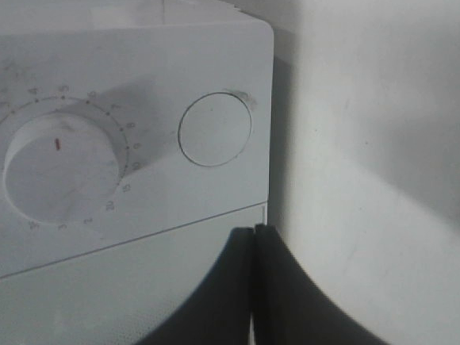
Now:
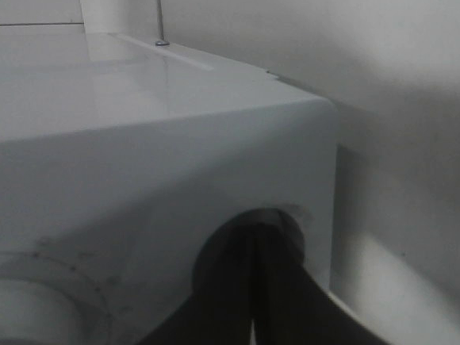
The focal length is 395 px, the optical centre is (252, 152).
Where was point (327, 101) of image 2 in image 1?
[267, 23]
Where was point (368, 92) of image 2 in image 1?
[297, 20]
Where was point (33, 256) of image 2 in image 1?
[86, 101]
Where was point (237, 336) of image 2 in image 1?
on the gripper
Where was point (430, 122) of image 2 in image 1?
[327, 37]
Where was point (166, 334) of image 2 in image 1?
on the gripper
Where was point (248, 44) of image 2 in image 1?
out of view
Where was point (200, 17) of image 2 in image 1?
out of view
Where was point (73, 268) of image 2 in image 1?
[108, 111]
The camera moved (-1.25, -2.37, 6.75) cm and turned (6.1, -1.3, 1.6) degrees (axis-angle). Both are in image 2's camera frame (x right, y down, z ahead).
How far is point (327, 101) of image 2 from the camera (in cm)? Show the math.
Same point in image 1: (267, 23)
Lens distortion: small
Without the rotation = (267, 23) rotated by (-6.1, 1.3, -1.6) degrees = (273, 68)
Shift in x = 273 - 327 = -54 px
Pixels from centre = 273 - 252 = 21 px
Depth = (focal length * move right - pixels from centre * move ahead) / shift = (395 * (-1.25) - 21 * 6.75) / (-54) = (-493.75 - 141.75) / (-54) = -635.5 / (-54) = 11.8 cm
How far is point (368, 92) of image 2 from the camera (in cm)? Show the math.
Same point in image 1: (297, 20)
Lens distortion: small
Without the rotation = (297, 20) rotated by (-6.1, 1.3, -1.6) degrees = (302, 64)
Shift in x = 302 - 368 = -66 px
Pixels from centre = 302 - 252 = 50 px
Depth = (focal length * move right - pixels from centre * move ahead) / shift = (395 * (-1.25) - 50 * 6.75) / (-66) = (-493.75 - 337.5) / (-66) = -831.25 / (-66) = 12.6 cm
